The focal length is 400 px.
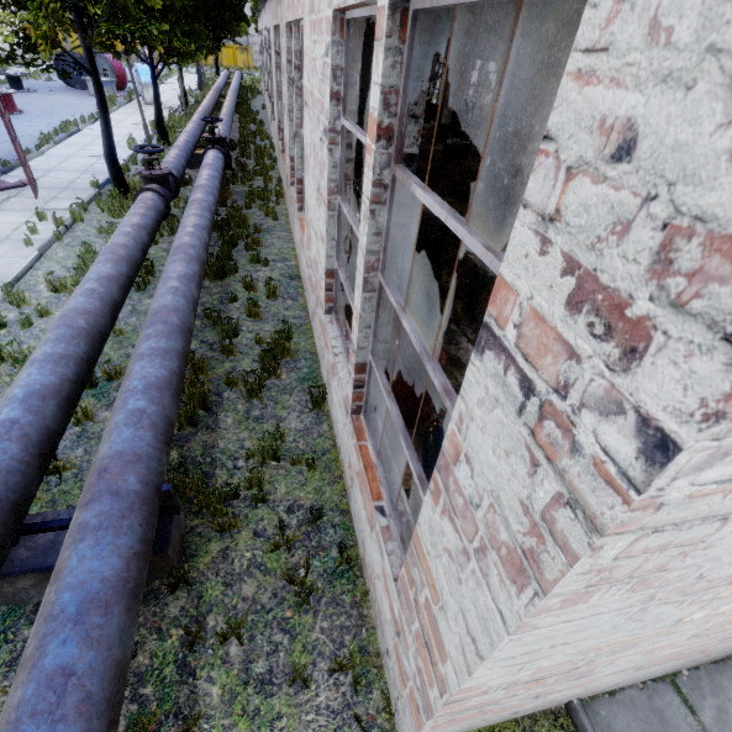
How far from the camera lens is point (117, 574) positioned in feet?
8.50

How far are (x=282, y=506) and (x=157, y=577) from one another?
1332 mm

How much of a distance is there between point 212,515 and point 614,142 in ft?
14.5

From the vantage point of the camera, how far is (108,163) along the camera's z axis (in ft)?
36.1

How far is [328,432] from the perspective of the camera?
17.5 feet

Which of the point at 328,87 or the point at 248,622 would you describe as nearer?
the point at 248,622

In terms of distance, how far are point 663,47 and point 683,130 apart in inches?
6.6

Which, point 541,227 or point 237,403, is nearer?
point 541,227

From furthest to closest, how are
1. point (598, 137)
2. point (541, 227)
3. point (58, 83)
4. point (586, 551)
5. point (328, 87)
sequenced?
point (58, 83) > point (328, 87) > point (541, 227) > point (586, 551) > point (598, 137)

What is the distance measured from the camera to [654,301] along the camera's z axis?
2.55ft

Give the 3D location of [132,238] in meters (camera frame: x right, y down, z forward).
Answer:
(-3.94, -2.13, 6.67)

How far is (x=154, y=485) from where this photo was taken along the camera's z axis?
10.7ft

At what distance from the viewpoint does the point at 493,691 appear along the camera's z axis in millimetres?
2070

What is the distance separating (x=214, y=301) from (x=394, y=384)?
4393 millimetres

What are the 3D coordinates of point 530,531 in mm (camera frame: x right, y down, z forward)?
(504, 510, 1207)

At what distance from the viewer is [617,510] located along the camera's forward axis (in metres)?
0.89

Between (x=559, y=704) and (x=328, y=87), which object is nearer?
(x=559, y=704)

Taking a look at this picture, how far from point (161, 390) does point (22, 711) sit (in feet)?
8.26

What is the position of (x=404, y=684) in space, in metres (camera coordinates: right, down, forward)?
(0.27, 2.25, 2.73)

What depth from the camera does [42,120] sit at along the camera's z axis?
19.1 meters

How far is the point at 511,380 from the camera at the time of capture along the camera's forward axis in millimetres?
1257

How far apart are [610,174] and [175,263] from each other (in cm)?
628

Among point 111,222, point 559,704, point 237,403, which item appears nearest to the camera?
point 559,704
